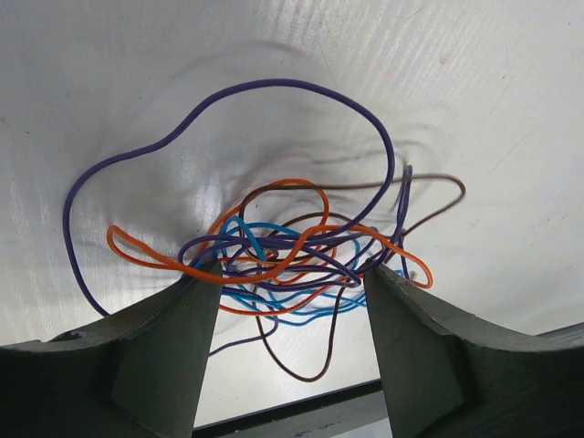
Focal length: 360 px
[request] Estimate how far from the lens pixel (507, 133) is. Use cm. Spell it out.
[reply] Sixteen centimetres.
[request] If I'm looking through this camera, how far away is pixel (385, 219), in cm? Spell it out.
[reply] Seventeen centimetres.
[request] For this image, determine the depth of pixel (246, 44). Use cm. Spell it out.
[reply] Nine centimetres.
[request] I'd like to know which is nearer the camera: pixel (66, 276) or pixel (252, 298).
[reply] Pixel (66, 276).
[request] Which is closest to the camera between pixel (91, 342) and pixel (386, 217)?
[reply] Pixel (91, 342).
